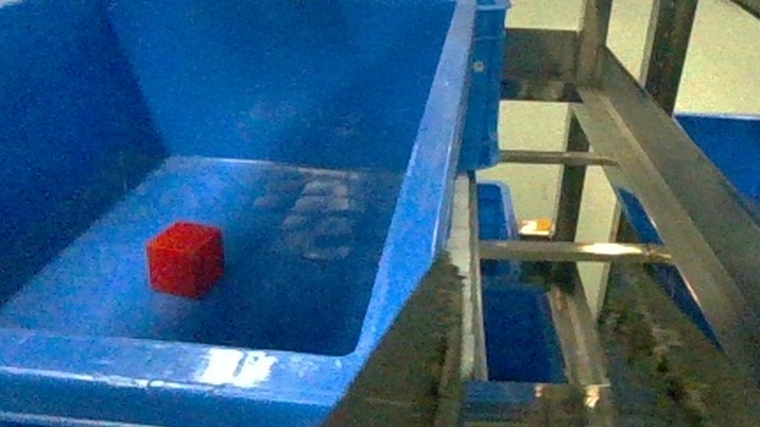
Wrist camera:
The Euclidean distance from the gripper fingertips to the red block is 0.42 m.
